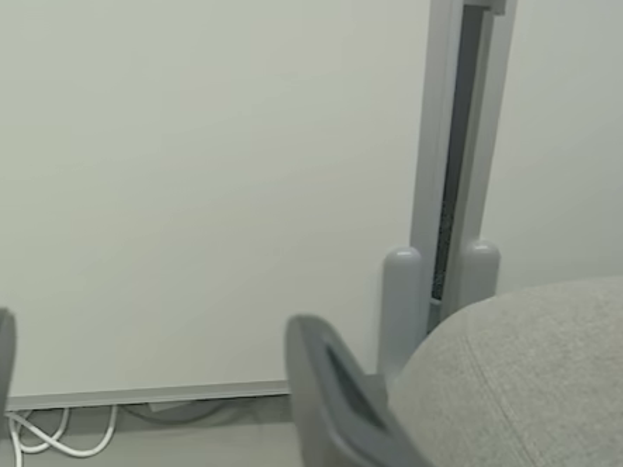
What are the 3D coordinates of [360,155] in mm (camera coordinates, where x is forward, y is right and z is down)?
(712, 44, -76)

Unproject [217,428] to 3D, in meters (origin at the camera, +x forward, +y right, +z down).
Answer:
(0.843, -0.116, 0.244)

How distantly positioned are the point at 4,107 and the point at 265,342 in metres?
0.376

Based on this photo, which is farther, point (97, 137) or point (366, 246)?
point (366, 246)

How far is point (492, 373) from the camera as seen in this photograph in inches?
16.03

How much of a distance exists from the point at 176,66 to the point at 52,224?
203mm

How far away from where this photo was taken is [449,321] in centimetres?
48.6

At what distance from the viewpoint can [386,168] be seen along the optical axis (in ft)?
2.370

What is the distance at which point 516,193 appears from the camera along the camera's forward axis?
0.760m

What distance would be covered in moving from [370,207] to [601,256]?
0.258 metres

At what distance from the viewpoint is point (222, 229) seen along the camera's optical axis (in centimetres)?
71.6

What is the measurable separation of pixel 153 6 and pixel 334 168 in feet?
0.760

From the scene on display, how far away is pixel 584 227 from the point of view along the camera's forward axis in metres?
0.790

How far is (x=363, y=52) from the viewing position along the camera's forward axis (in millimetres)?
671

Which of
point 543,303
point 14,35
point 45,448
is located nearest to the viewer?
point 543,303

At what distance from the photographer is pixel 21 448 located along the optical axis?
783 mm

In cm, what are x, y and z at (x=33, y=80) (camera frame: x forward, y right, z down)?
(62.0, -25.9, -14.5)

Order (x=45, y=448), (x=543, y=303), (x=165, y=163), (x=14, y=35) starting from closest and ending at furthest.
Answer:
(x=543, y=303)
(x=14, y=35)
(x=165, y=163)
(x=45, y=448)

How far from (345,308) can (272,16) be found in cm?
31.8

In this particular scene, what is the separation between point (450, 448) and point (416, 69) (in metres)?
0.402

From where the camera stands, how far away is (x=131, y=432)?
828mm

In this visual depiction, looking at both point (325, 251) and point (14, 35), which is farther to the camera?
point (325, 251)

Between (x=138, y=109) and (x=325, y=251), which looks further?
(x=325, y=251)
